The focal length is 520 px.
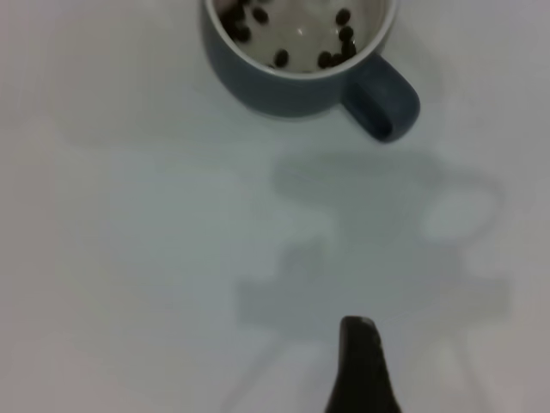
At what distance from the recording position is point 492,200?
0.31 meters

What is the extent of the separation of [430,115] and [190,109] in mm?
140

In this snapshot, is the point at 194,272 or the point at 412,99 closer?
the point at 412,99

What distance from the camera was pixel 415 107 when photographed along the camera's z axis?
0.27 meters

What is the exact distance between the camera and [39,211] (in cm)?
29.8

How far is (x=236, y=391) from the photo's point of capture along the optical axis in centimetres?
30.4

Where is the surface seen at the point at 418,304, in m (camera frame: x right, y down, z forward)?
(0.087, 0.055, 0.308)

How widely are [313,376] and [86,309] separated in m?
0.14

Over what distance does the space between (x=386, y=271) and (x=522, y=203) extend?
8.9 centimetres

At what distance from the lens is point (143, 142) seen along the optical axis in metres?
0.30

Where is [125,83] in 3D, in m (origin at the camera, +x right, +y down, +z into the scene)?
(-0.083, -0.073, 0.300)

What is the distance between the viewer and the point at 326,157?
11.98 inches

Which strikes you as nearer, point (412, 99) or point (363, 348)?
point (363, 348)

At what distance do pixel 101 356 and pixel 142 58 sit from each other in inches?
6.77

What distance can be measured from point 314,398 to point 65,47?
24.7 centimetres

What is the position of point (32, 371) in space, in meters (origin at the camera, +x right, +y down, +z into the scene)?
(-0.135, 0.091, 0.298)

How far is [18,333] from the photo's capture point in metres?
0.30

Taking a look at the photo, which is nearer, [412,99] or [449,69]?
[412,99]

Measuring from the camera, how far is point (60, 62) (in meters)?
0.30

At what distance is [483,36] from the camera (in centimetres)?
30.6

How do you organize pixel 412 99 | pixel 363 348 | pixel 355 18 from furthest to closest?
pixel 355 18 > pixel 412 99 > pixel 363 348

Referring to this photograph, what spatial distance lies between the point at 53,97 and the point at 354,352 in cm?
25.6

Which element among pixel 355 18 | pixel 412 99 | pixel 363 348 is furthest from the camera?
pixel 355 18
